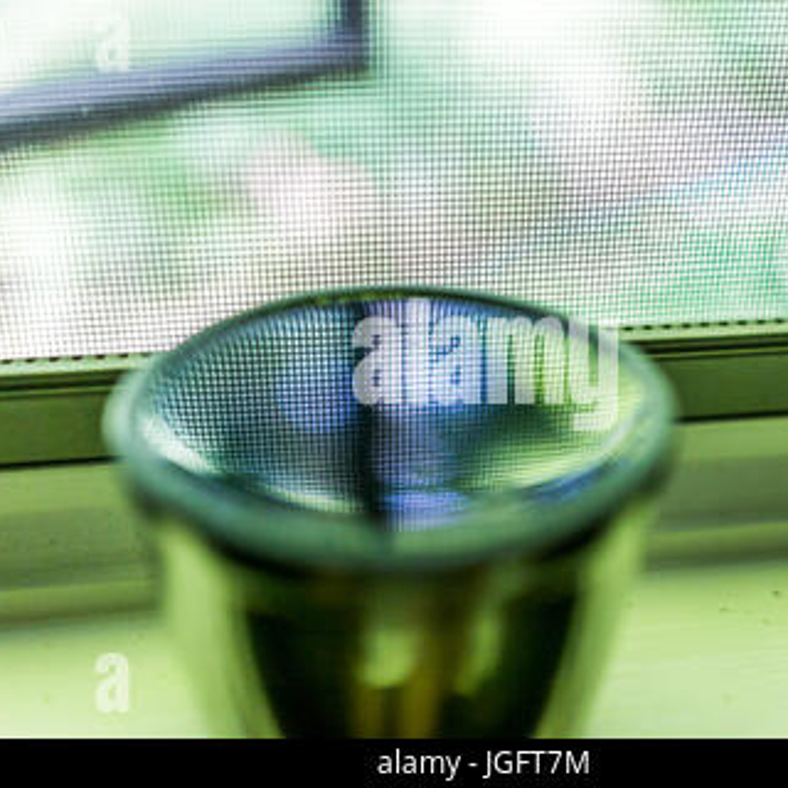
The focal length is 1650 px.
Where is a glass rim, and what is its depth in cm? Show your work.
Pixel: (355, 533)
Opposite edges: (124, 469), (671, 459)
Apparent span = sqrt((671 - 124)^2 + (469 - 459)^2) = 547 px
True span ≈ 6.3 cm
Depth = focal length * true span / apparent span = 1650 * 6.3 / 547 = 19.0 cm
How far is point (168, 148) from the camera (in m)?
0.28
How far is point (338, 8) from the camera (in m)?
0.27
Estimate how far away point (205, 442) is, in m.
0.23
